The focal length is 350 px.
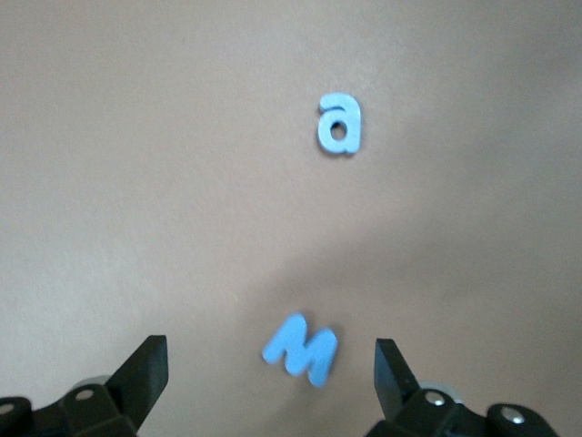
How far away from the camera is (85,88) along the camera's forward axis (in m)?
0.206

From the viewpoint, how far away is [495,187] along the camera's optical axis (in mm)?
206

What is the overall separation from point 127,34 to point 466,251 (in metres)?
0.237

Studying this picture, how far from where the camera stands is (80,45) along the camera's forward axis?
0.676 feet

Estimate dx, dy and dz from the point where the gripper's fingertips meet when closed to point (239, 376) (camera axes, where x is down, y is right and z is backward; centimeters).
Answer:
(2.9, -2.2, -4.3)

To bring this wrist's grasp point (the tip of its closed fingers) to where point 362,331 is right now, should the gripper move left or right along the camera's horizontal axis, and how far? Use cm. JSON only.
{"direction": "right", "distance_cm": 5.1}

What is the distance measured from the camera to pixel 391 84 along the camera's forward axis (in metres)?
0.206

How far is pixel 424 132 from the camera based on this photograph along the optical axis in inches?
8.10

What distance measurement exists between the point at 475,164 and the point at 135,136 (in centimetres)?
20.1

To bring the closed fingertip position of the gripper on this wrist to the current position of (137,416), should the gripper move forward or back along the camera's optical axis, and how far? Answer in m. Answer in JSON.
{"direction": "back", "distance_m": 0.043}

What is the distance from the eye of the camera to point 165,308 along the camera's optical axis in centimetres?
20.7

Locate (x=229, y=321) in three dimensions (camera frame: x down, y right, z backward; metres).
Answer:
(0.058, -0.038, -0.207)

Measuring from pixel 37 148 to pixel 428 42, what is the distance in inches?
9.41

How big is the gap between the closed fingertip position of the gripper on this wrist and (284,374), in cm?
5.1

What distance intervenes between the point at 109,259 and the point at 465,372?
22.1cm

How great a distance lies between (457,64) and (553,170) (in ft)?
0.276

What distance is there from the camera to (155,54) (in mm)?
206

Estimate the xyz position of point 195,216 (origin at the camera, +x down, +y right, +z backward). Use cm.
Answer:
(-0.4, -5.8, -20.7)

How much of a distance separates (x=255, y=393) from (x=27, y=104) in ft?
0.714

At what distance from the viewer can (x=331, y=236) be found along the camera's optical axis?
20.7 cm

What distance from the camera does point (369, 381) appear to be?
0.207 m

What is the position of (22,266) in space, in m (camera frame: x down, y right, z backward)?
(0.026, -0.161, -0.207)
